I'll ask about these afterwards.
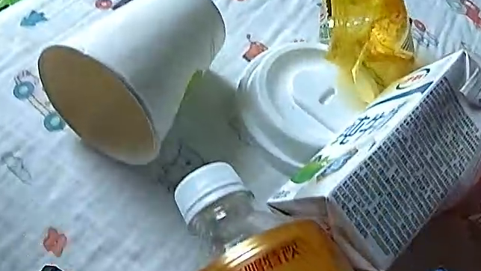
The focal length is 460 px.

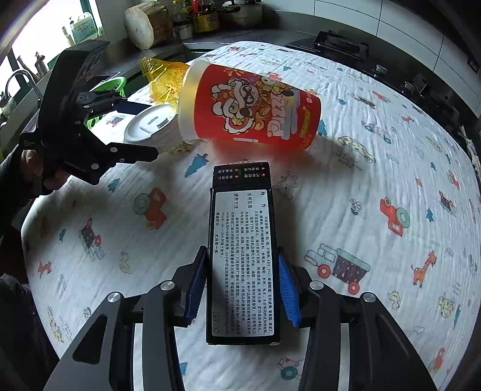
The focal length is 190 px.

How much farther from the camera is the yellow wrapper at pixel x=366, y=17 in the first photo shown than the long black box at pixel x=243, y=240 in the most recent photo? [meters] 0.112 m
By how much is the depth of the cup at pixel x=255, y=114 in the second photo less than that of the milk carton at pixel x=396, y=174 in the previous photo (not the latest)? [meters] 0.039 m
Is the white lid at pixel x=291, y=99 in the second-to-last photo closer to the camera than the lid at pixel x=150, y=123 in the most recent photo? Nope
